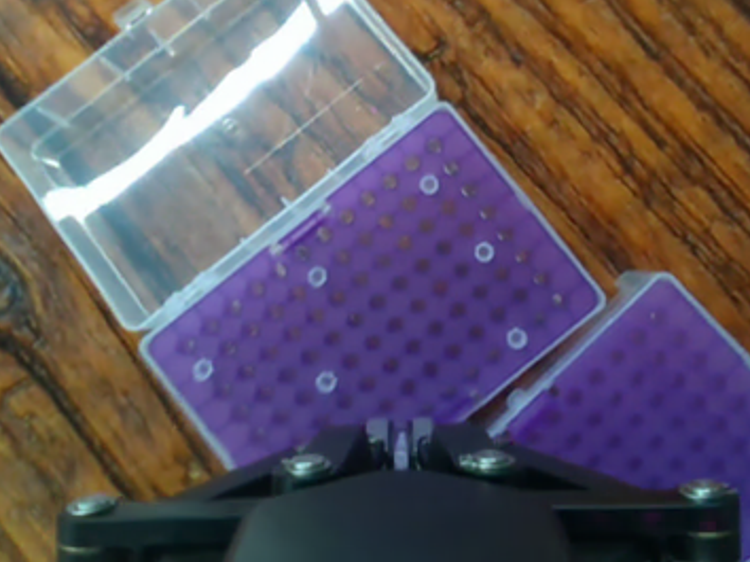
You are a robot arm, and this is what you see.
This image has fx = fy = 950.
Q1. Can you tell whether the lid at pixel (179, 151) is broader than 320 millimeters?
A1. No.

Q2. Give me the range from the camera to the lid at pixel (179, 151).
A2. 344 millimeters.

